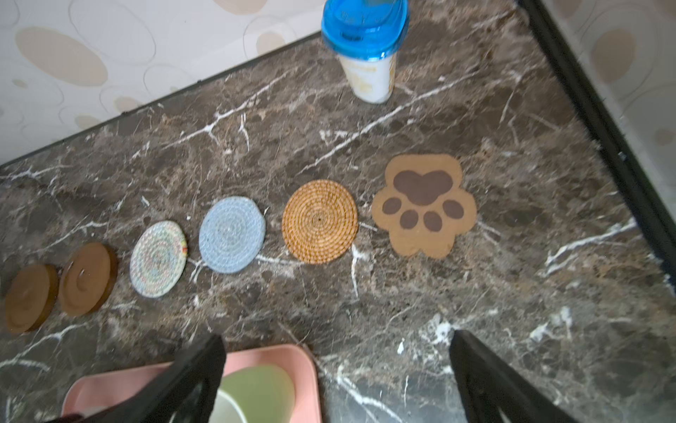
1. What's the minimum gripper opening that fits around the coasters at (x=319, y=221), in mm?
about 105 mm
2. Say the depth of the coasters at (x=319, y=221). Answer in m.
about 0.314 m
